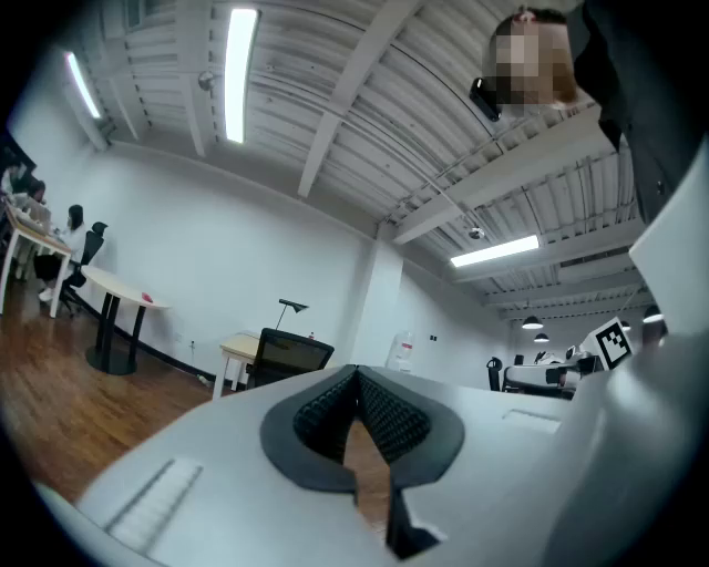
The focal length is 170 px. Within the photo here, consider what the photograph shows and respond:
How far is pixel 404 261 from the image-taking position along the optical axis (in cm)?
306.6

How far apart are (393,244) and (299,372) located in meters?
2.349

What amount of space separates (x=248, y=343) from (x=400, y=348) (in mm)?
2179

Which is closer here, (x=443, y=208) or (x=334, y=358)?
(x=443, y=208)

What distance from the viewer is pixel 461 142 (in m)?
1.259

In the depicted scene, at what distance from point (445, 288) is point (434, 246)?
1094mm

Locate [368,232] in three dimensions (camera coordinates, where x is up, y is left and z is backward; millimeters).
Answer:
(836, -242, -2727)

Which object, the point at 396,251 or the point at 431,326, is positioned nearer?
the point at 396,251

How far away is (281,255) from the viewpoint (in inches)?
83.94

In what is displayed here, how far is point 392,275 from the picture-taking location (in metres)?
2.605

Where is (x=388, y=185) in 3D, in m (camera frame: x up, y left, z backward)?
(1.347, -0.480, -2.114)

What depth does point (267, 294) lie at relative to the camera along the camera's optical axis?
1.990 meters

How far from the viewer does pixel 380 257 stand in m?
2.558

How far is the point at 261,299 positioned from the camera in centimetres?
194.9

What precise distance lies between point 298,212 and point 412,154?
172.0 cm

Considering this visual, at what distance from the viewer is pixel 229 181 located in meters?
1.891

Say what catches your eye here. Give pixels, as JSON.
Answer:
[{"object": "ceiling", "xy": [144, 49]}]
